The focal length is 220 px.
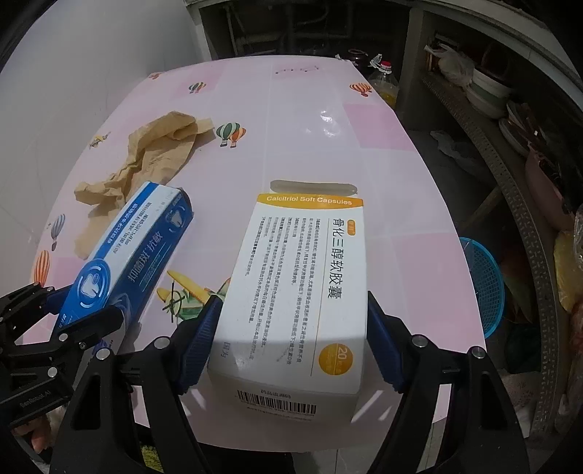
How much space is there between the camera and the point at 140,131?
18.1cm

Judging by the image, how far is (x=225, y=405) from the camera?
11.3 cm

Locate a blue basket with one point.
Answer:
[485,284]

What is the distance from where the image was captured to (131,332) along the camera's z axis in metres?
0.136

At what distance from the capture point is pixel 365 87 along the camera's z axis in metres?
0.273

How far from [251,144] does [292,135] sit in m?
0.045

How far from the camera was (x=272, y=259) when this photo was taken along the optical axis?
0.383ft

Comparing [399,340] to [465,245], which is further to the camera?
[465,245]

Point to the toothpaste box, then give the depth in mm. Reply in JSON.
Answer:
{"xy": [139, 248], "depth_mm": 134}

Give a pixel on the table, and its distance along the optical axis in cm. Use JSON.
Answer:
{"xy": [292, 128], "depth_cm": 22.6}

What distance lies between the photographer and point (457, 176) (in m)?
0.715

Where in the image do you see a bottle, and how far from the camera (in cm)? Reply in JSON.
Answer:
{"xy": [383, 80], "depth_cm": 69.5}

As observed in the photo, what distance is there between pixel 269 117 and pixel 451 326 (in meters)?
0.279

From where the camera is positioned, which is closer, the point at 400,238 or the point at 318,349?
the point at 318,349

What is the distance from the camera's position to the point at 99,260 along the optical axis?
0.401 feet

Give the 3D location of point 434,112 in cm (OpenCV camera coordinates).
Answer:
(66.7, -59.8, 74.4)

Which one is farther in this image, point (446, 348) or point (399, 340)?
point (446, 348)

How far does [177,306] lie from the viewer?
0.145 meters

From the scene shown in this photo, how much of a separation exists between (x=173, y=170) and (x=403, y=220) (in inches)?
8.86

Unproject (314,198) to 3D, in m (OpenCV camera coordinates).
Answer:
(0.016, -0.028, 0.140)

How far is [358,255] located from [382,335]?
0.145 feet
